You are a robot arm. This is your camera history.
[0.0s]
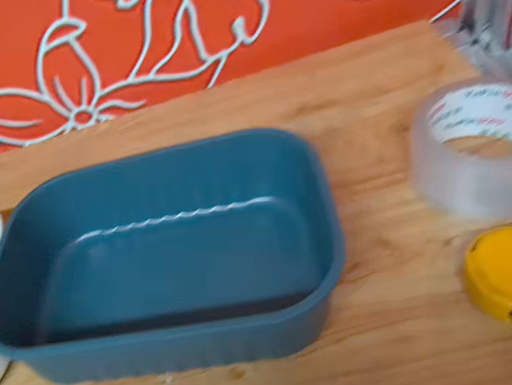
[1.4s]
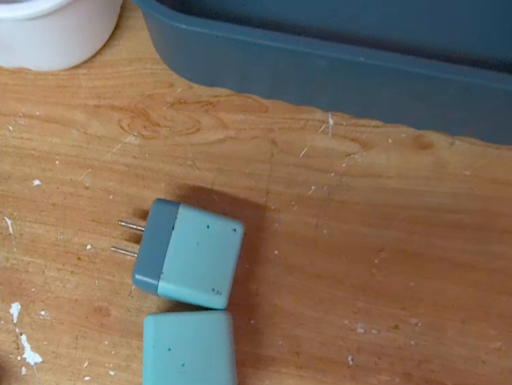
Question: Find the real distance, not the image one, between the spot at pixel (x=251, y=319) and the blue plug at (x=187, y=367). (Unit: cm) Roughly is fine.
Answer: 5 centimetres

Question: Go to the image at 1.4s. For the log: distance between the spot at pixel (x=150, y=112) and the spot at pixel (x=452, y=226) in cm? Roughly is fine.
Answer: 17 centimetres

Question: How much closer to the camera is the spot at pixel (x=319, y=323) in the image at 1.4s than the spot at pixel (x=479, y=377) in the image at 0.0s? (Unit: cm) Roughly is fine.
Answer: 6 centimetres

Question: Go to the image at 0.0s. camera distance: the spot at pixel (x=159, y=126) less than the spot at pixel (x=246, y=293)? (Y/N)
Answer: N

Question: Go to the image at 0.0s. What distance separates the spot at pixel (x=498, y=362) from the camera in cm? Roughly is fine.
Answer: 29 centimetres

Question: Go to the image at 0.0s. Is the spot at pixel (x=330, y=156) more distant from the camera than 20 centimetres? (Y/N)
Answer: Y

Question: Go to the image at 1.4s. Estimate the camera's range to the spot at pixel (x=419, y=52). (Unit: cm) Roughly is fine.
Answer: 28 centimetres

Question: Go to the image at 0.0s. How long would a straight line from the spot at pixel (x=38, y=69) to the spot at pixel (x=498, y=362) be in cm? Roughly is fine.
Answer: 50 centimetres

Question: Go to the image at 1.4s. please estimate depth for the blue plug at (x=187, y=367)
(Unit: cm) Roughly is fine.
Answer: 19 centimetres

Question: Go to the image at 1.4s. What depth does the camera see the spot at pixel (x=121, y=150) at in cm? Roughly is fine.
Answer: 25 centimetres

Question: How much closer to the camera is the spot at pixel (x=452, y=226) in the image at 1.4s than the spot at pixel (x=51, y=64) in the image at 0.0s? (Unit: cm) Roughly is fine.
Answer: 26 centimetres

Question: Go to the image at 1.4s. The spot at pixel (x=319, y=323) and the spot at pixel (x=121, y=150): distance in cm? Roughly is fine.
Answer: 13 centimetres

